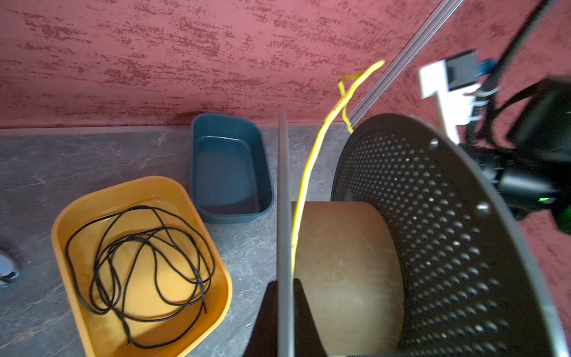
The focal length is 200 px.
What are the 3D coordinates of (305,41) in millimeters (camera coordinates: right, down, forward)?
(53, -299, 471)

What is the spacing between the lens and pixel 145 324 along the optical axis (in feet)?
0.952

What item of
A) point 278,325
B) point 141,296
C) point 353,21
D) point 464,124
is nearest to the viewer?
point 278,325

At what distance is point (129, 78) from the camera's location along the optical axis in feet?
1.235

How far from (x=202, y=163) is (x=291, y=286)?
0.443m

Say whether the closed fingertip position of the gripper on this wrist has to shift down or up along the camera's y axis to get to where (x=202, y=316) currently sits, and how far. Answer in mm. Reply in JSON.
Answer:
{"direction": "down", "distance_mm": 156}

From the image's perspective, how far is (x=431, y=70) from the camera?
20.3cm

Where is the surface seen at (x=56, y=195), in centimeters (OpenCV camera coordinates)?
(-37.0, 2.9, 32.7)

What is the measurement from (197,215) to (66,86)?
31.1cm

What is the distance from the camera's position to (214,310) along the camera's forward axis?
310 millimetres

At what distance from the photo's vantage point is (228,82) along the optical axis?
0.473 meters

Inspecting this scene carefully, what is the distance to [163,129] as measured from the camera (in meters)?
0.472

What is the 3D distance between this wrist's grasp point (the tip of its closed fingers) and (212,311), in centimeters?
28.6

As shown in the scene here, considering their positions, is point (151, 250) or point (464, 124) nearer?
point (464, 124)

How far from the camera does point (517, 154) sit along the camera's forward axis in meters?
0.206

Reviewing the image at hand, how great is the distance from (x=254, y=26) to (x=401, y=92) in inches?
22.81

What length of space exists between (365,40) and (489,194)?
0.628 m

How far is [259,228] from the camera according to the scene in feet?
1.460

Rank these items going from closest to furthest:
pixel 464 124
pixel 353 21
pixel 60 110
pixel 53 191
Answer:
pixel 464 124, pixel 53 191, pixel 60 110, pixel 353 21

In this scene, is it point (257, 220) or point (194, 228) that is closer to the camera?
point (194, 228)

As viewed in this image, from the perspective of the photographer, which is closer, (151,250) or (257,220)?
(151,250)

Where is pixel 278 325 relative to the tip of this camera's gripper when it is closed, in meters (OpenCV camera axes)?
(-0.001, -0.008, -0.033)

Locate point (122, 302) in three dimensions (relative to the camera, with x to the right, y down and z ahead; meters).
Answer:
(-0.228, 0.166, 0.285)

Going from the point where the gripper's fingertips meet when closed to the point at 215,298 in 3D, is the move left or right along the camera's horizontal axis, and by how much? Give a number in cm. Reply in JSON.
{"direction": "left", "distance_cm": 10.8}

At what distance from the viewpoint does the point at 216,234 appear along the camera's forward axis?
0.401m

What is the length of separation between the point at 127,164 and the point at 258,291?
346 mm

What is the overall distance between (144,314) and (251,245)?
7.63 inches
